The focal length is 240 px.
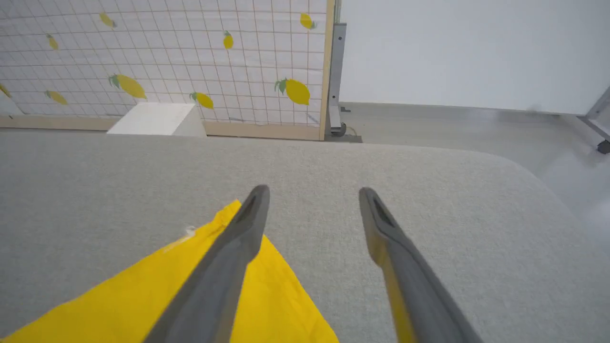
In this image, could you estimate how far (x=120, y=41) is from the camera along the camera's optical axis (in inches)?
27.83

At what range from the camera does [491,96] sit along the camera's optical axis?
0.96 m

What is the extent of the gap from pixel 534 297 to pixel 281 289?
22.9 cm

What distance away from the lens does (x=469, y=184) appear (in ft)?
1.00

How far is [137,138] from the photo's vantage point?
1.168ft

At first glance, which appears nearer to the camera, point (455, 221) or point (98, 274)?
point (98, 274)

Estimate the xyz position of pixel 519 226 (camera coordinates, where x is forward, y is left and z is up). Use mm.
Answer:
(263, -246, -63)

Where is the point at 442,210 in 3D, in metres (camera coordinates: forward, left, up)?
(0.269, -0.157, -0.045)

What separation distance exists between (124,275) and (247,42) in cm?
68.8

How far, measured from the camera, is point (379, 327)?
7.09 inches

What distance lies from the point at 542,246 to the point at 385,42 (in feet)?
2.65

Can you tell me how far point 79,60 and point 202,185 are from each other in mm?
883

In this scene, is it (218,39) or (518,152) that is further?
(518,152)

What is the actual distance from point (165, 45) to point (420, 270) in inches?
35.46

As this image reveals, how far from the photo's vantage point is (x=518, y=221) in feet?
0.88

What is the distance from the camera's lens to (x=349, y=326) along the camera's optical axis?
180 mm

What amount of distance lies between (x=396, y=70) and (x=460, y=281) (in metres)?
0.88

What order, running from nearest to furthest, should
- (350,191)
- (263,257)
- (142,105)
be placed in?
(263,257) < (350,191) < (142,105)

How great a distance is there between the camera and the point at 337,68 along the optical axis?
0.90 meters

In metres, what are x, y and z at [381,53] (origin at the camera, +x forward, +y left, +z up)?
(0.868, -0.283, 0.438)

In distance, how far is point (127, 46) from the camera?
2.355ft

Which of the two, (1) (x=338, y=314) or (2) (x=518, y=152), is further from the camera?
(2) (x=518, y=152)

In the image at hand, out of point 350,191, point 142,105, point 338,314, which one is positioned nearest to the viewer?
point 338,314
